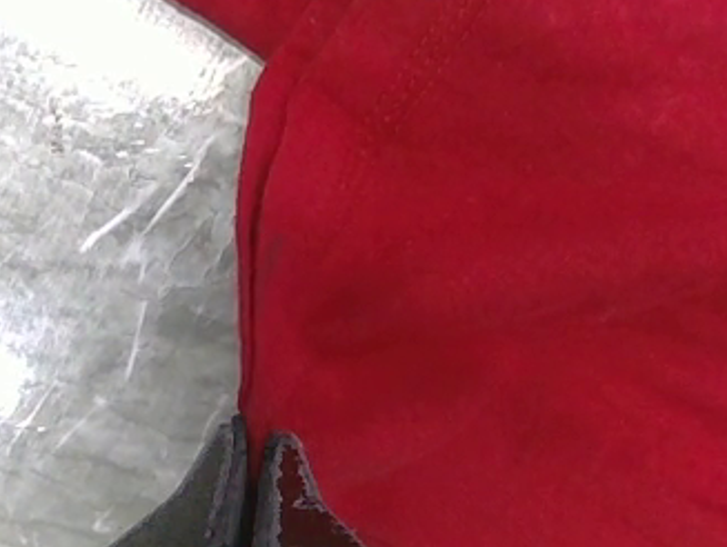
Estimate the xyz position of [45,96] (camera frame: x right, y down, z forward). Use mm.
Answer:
(-74, -41, 202)

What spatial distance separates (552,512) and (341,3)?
5.86 inches

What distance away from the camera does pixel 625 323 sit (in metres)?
0.238

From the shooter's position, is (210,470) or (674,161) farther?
(674,161)

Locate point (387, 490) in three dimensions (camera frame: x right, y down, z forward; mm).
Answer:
(6, 58, 231)

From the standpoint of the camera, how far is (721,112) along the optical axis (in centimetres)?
22.5

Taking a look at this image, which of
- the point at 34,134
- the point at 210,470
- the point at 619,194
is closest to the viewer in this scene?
the point at 210,470

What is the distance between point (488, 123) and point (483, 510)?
4.14 inches

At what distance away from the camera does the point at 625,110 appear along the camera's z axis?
22.1cm

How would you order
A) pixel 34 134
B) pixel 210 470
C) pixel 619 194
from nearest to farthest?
pixel 210 470 → pixel 34 134 → pixel 619 194

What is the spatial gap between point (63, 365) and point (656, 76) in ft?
0.531

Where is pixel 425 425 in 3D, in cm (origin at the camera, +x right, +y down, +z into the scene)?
(1.6, 4.0, 22.5)

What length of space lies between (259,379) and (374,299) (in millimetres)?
34

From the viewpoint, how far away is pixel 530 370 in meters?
0.235

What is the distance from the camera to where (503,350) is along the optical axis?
0.229 m

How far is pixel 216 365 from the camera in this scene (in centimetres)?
22.0

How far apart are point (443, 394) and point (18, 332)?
0.108 metres

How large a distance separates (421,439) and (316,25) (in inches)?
4.19

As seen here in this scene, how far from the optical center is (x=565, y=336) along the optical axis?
234mm

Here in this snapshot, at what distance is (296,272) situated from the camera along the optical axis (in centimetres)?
21.0

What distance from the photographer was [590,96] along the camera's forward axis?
0.220 m

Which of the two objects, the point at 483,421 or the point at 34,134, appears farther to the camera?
the point at 483,421
